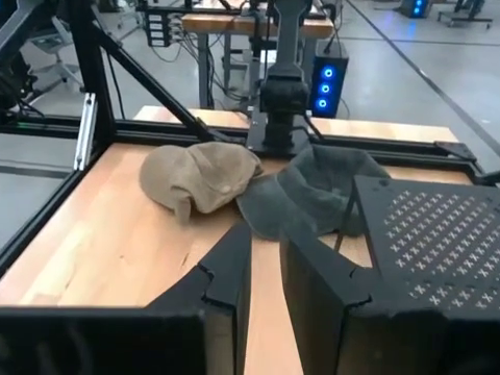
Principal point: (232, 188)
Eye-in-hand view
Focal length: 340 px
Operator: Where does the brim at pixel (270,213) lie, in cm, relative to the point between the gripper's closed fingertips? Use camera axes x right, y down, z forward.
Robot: 4.6, 2.1, 38.7
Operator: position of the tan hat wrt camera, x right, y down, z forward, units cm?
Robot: -5.0, -1.6, 51.0
